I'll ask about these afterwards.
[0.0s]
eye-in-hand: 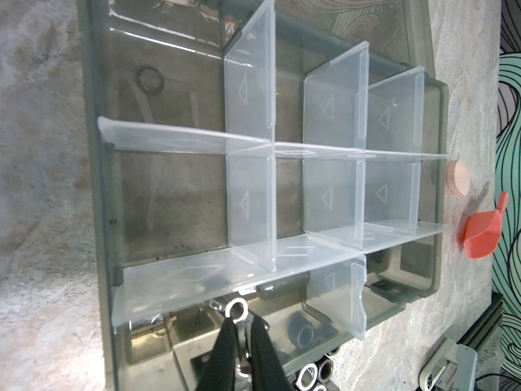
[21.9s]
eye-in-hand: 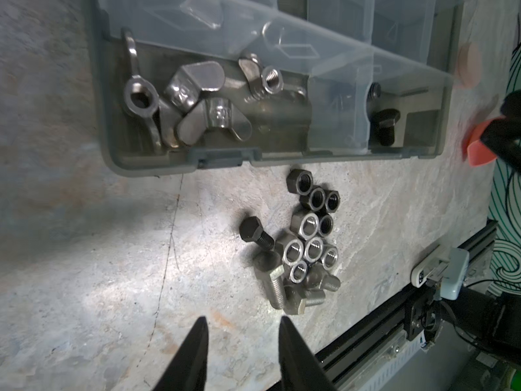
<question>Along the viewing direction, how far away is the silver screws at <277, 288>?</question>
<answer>7 inches</answer>
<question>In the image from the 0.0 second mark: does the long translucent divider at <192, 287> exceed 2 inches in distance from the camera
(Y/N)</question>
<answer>Y</answer>
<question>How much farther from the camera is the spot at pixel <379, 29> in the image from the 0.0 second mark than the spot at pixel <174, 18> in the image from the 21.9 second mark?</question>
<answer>6 inches</answer>
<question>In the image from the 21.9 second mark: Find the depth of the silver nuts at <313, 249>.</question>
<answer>9 inches</answer>
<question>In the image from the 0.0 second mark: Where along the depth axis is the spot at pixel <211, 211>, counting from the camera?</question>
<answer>6 inches</answer>
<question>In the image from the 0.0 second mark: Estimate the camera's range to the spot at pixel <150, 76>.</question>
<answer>5 inches</answer>
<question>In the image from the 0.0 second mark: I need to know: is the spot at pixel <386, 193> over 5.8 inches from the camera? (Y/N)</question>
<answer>Y</answer>
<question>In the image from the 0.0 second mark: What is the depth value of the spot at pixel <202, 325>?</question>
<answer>6 inches</answer>
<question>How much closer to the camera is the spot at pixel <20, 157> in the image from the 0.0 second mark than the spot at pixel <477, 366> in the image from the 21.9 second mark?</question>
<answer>19 inches</answer>
